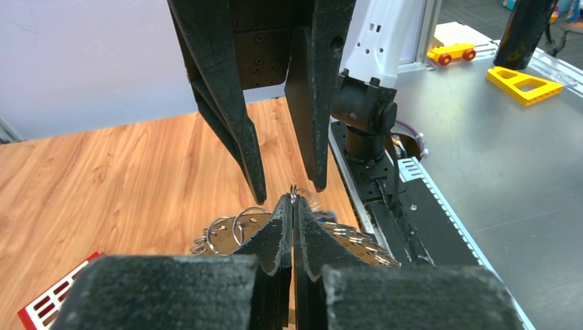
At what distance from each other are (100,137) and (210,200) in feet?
1.138

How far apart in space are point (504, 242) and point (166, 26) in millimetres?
702

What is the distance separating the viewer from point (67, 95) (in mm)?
668

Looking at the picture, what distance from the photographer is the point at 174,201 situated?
48.4 centimetres

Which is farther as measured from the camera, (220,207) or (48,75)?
(48,75)

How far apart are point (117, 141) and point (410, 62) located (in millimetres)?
697

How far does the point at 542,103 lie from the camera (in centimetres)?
57.3

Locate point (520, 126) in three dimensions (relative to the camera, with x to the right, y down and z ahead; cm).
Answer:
(40.5, -7.4, 53.2)

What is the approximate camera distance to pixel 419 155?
506 millimetres

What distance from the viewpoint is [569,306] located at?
0.319 meters

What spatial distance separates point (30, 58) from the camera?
1.987 feet

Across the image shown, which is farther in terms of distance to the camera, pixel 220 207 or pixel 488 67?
pixel 488 67

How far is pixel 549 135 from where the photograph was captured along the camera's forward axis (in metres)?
0.510

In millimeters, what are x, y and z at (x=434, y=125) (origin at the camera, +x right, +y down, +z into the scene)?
(258, -80, 556)

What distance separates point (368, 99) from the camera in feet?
1.296

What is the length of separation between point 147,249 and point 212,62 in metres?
0.382

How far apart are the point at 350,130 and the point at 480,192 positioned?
0.213 meters

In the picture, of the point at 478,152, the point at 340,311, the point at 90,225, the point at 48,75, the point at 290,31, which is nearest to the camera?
the point at 340,311

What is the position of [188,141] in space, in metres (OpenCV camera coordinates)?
(-0.218, -0.052, 0.595)

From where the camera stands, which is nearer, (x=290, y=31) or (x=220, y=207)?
(x=290, y=31)

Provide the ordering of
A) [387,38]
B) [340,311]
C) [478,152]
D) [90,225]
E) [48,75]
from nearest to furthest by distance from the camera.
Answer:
[340,311] < [387,38] < [90,225] < [478,152] < [48,75]

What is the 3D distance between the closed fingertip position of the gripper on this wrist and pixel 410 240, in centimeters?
29.8

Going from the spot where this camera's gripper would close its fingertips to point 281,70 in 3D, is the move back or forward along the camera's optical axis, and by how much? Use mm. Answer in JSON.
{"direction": "forward", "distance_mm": 28}

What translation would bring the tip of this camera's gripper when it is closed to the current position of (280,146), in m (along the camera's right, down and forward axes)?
(-0.029, -0.057, 0.407)

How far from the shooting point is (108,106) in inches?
27.60

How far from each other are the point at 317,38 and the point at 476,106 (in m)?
0.571

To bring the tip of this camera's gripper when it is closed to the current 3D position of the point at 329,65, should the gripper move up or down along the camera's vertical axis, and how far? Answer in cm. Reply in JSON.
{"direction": "up", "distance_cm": 6.8}
